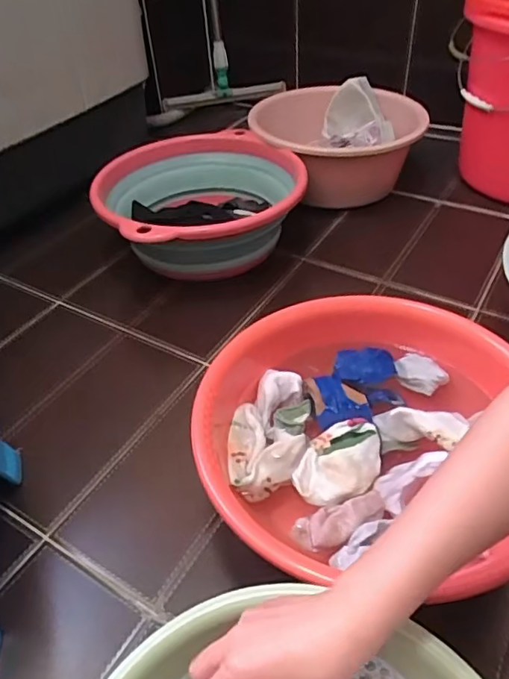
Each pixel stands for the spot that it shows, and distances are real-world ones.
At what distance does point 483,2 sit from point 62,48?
750 millimetres

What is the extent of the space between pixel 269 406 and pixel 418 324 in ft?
0.676

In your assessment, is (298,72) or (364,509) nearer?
(364,509)

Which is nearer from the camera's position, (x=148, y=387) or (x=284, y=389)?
(x=284, y=389)

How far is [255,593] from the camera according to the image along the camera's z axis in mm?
405

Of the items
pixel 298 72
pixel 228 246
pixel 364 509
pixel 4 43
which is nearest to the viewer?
pixel 364 509

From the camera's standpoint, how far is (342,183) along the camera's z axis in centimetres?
99.2

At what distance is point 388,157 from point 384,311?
43.5 centimetres

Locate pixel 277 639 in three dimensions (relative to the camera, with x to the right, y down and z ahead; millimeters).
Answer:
(15, 193, 341)

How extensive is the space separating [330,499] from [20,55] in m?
1.003

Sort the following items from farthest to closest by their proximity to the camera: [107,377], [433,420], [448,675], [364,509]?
[107,377] → [433,420] → [364,509] → [448,675]

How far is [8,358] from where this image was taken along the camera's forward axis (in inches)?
31.40

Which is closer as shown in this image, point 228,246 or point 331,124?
point 228,246

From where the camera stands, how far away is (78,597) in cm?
69.6

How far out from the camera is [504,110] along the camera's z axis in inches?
35.34

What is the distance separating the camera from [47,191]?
995 millimetres

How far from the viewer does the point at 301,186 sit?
32.80 inches

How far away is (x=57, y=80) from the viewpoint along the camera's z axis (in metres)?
1.108

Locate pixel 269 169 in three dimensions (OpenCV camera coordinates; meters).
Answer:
(0.029, -0.319, 0.992)

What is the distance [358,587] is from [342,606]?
0.016 meters

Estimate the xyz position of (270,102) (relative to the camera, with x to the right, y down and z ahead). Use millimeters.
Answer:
(32, -478, 1069)

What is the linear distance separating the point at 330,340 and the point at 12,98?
0.936m

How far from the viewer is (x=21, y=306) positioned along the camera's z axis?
35.00 inches
